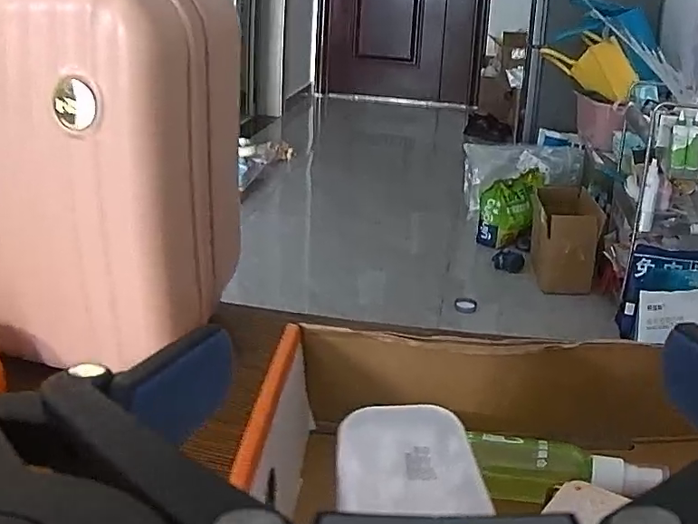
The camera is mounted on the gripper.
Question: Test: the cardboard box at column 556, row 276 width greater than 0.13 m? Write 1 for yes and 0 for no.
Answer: 1

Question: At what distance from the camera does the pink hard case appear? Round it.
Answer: I'd estimate 0.3 m.

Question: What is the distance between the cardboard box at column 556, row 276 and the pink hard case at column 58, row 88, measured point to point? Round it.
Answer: Roughly 2.0 m.

